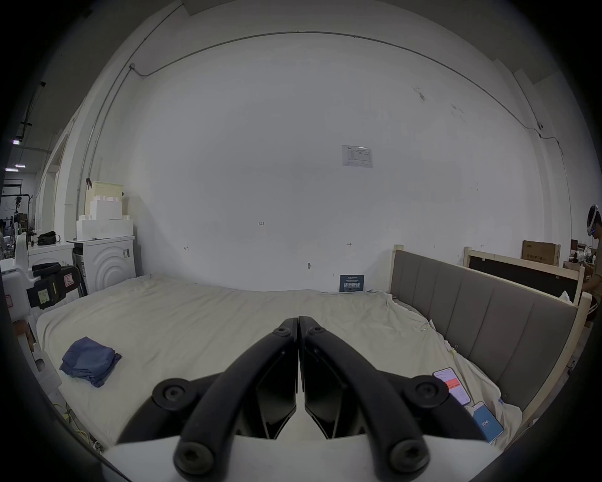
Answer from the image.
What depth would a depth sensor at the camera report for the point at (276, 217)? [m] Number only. 1.204
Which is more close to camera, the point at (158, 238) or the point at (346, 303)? point at (346, 303)
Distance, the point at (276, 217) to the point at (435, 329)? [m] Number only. 1.116
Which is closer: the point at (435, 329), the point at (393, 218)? point at (435, 329)
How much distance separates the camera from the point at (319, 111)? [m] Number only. 1.128
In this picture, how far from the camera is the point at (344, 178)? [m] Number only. 1.169
